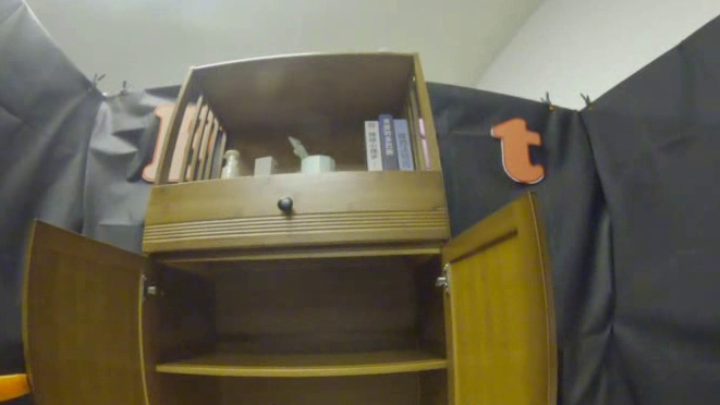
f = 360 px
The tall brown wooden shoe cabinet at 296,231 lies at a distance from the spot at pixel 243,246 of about 0.096 meters.
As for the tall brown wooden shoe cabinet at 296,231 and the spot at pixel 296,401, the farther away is the spot at pixel 296,401.
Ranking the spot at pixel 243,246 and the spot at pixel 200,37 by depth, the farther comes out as the spot at pixel 200,37.
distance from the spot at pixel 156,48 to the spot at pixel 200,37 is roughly 0.338 meters
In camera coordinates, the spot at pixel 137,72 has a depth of 2.073 meters.
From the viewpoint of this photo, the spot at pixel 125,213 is 0.856 meters away.
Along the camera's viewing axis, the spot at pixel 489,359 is 0.382 meters out.
